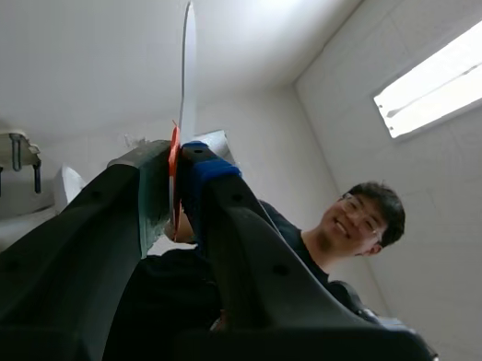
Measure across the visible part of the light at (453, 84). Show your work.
True size ~ 26.5 cm
Edges: (433, 55), (467, 104)
Apparent size = sqrt((467 - 433)**2 + (104 - 55)**2) = 60 px
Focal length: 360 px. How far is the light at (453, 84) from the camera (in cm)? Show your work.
Depth = focal length * true size / apparent size = 360 * 26.5 / 60 = 159.0 cm
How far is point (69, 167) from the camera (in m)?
2.230
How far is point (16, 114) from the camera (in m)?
1.860
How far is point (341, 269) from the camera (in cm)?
241.5
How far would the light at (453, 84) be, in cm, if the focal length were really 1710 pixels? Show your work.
Depth = focal length * true size / apparent size = 1710 * 26.5 / 60 = 755.2 cm
